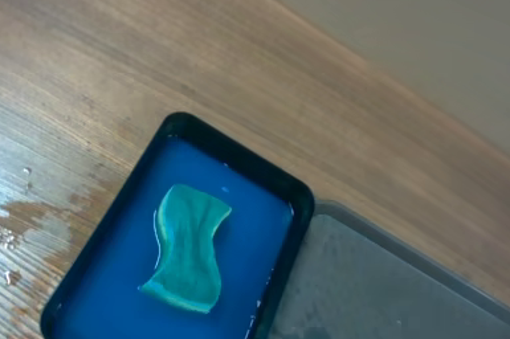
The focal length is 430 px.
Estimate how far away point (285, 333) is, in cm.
44.1
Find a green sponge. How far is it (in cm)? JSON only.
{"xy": [184, 284], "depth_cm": 39.4}
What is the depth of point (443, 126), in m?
0.646
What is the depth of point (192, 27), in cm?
55.8
